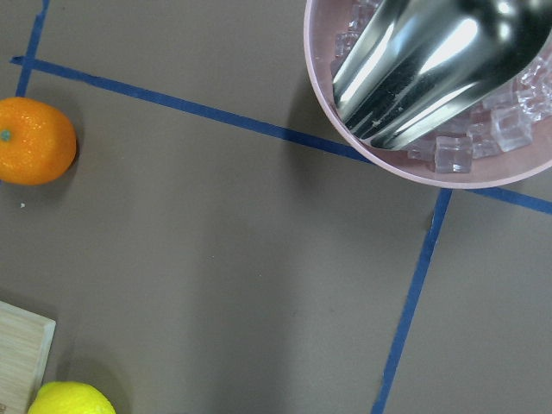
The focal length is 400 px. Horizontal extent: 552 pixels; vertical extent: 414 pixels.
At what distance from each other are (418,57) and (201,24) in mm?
199

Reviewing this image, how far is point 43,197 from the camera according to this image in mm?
382

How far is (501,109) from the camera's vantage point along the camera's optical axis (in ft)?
0.950

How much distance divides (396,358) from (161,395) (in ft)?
0.718

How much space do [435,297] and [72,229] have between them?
1.111 feet

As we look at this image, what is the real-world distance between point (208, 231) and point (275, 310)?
0.095 meters

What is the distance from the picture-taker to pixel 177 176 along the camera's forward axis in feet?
1.207

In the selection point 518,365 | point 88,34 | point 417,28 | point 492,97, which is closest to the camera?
point 417,28

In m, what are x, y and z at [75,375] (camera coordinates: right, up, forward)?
(-0.194, -0.164, 0.383)

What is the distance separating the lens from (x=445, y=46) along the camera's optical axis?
0.870ft

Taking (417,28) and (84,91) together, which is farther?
(84,91)

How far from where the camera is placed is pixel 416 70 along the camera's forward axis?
0.903 feet

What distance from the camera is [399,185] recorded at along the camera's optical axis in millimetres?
347

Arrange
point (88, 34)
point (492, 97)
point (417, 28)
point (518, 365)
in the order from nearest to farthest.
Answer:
point (417, 28), point (492, 97), point (518, 365), point (88, 34)

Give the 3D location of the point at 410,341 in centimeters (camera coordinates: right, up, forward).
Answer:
(11.6, -11.9, 34.9)

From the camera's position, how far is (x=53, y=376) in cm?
38.5

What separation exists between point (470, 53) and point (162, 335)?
0.340 meters

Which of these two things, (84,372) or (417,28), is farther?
(84,372)

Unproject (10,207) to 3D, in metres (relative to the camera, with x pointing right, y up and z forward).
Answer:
(-0.258, -0.002, 0.386)

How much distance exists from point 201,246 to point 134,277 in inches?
2.78

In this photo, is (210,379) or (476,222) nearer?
(476,222)

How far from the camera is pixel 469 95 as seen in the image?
0.261 meters

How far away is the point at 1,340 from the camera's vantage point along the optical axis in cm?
38.1
